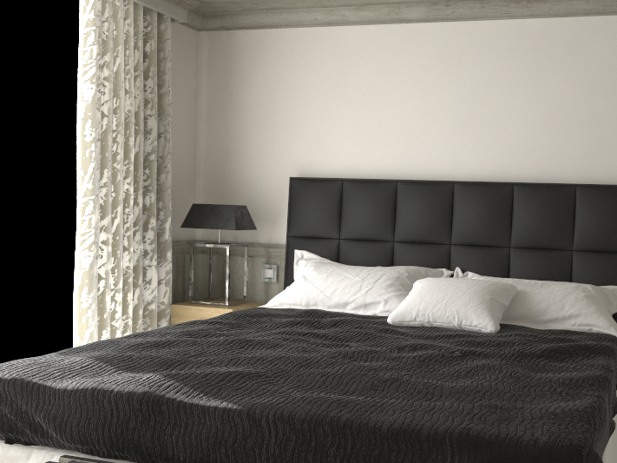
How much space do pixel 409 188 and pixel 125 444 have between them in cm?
297

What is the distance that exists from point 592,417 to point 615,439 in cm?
103

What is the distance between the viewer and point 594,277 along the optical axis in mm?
4518

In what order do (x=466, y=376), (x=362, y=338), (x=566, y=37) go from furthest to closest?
(x=566, y=37), (x=362, y=338), (x=466, y=376)

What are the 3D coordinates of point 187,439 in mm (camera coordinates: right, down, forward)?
(-387, 673, 2508)

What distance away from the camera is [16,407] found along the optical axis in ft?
9.15

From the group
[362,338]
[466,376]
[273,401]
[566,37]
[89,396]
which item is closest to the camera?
[273,401]

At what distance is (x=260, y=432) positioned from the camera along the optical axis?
7.86 ft

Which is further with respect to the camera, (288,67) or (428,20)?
(288,67)

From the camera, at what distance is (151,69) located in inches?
203

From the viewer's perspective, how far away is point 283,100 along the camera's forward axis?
558cm

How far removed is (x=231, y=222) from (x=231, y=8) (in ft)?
5.01

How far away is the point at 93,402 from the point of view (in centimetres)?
265

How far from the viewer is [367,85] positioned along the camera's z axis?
5.31m

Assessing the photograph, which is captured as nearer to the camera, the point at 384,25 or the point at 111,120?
the point at 111,120

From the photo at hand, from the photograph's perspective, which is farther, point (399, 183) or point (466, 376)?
point (399, 183)

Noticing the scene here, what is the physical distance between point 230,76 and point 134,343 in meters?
2.88

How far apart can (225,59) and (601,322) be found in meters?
3.35

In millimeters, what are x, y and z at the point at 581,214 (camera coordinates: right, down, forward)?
(1708, -112, 4586)

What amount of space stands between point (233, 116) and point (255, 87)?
0.90 ft

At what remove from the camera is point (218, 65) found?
5.80 meters

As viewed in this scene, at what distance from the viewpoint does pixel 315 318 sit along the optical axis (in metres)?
4.40

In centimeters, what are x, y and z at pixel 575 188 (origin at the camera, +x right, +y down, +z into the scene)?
(168, -28, 463)
